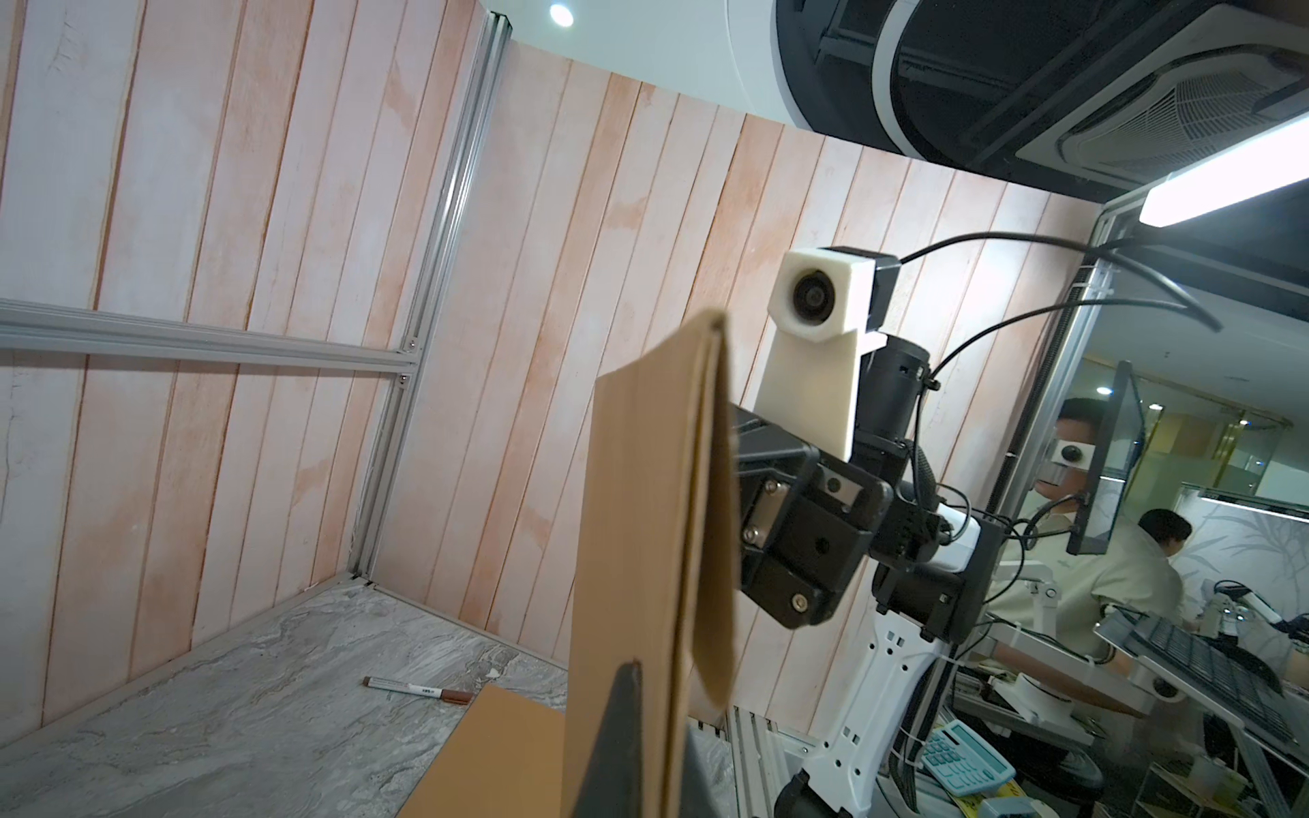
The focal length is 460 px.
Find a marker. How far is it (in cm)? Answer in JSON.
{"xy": [457, 697], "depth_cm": 62.1}
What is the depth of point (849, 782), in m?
0.474
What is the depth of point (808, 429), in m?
0.220
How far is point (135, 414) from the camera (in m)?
0.464
